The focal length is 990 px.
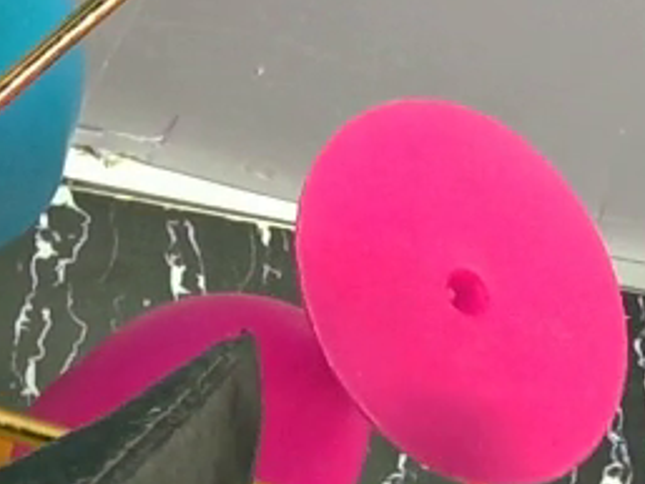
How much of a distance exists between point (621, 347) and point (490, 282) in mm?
31

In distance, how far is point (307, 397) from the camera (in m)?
0.224

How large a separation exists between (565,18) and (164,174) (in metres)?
0.223

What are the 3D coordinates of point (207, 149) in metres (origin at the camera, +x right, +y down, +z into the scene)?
(-0.058, -0.048, 0.524)

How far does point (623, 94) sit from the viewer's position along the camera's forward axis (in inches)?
18.90

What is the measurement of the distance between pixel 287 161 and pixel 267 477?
1.055ft

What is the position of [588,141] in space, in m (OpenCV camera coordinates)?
(0.146, -0.055, 0.525)

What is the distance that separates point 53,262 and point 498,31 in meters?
0.236

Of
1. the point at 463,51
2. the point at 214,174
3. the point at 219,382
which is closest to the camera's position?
the point at 219,382

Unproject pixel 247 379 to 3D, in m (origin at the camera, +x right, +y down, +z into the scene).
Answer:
(-0.010, 0.020, 0.144)

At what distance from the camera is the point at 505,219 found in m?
0.189

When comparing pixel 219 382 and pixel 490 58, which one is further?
pixel 490 58

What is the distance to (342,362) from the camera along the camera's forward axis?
15.9 centimetres

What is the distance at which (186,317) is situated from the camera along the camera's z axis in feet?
0.823

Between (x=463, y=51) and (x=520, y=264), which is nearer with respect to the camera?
(x=520, y=264)

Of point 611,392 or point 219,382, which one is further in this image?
point 611,392

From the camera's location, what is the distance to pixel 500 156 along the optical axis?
7.64 inches

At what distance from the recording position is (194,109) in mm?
494

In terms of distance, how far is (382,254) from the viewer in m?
0.173

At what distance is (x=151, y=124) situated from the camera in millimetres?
505

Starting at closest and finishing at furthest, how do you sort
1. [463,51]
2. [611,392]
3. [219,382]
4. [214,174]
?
[219,382] < [611,392] < [463,51] < [214,174]

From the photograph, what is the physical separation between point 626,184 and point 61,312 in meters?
0.322

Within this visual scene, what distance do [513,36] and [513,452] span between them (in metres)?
0.302
